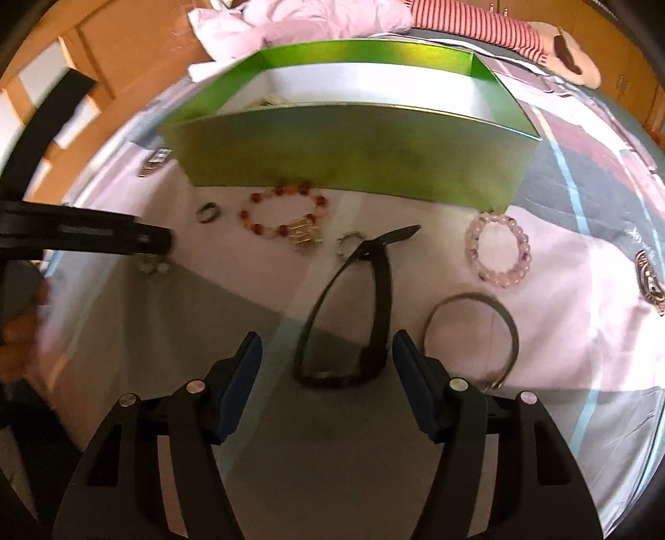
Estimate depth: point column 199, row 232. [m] 0.181
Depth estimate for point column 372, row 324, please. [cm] 13.3
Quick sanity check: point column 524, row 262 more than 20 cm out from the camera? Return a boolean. False
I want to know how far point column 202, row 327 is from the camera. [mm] 144
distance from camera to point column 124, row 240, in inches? 3.7
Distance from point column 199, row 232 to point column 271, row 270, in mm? 76
